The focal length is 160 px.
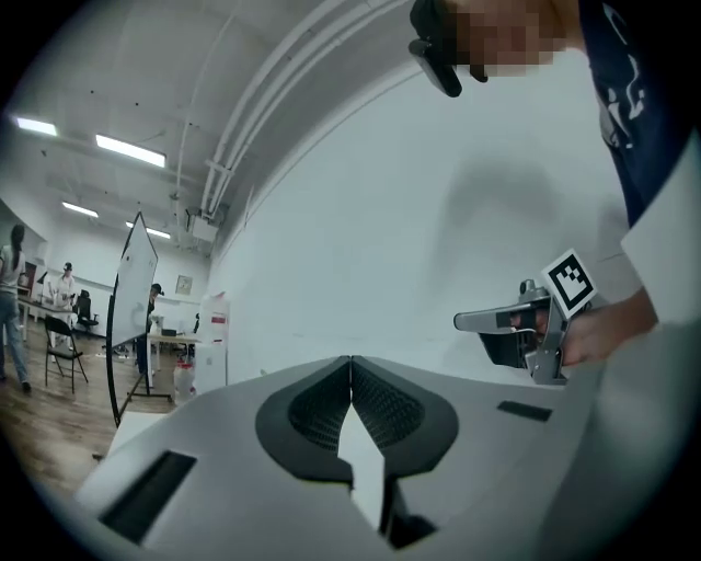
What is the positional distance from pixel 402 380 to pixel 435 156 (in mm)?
522

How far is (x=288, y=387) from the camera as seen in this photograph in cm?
6.4

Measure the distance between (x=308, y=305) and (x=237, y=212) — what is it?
8.197 feet

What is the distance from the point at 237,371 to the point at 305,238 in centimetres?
117.8

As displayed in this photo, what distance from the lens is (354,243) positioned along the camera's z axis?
19.15 inches

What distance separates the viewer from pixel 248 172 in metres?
2.100

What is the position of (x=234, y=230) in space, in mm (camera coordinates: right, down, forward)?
(-1584, -666, 1952)

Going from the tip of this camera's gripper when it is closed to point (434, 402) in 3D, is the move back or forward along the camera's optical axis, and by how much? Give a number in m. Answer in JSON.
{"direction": "back", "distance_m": 0.058}

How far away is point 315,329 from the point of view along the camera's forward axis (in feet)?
1.716

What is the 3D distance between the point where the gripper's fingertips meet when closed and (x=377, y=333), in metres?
0.286

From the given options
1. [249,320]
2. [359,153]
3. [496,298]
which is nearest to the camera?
[496,298]

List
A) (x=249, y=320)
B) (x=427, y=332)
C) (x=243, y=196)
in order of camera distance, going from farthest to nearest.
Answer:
(x=243, y=196) > (x=249, y=320) > (x=427, y=332)

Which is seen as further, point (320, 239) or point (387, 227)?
point (320, 239)

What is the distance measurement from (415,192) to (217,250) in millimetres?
4166

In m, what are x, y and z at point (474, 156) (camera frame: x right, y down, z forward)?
(0.302, -0.300, 0.289)

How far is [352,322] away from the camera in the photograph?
434mm

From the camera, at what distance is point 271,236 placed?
3.137 ft

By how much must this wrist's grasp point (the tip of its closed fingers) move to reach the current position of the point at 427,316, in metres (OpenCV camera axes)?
(0.149, 0.022, 0.204)

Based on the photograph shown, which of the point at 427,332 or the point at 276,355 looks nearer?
the point at 427,332

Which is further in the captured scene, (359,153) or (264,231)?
(264,231)

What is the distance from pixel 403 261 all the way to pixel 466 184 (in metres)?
0.234

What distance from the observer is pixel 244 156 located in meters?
1.819

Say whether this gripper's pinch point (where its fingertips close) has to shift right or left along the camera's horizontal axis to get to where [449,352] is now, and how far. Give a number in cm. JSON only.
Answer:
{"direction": "right", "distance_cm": 18.0}

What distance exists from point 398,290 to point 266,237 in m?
0.976

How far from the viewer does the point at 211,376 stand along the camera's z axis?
112.9cm

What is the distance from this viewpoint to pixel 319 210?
651mm

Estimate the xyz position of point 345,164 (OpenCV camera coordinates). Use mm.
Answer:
(-21, -476, 608)
